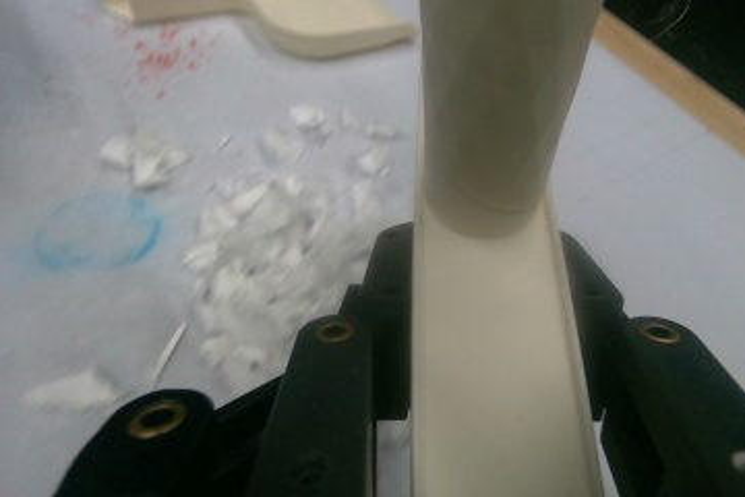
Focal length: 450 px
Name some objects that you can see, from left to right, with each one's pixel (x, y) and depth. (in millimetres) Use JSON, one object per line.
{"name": "crumpled white paper piece", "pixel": [85, 390], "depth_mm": 164}
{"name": "crumpled white paper piece", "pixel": [150, 158], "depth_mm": 230}
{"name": "crumpled white paper piece", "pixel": [278, 145], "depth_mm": 251}
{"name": "crumpled white paper piece", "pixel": [311, 121], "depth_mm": 268}
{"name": "crumpled white paper piece", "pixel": [348, 121], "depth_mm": 274}
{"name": "crumpled white paper piece", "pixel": [373, 131], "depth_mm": 273}
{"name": "crumpled white paper piece", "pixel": [377, 158], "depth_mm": 260}
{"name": "beige plastic object", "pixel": [499, 392], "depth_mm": 88}

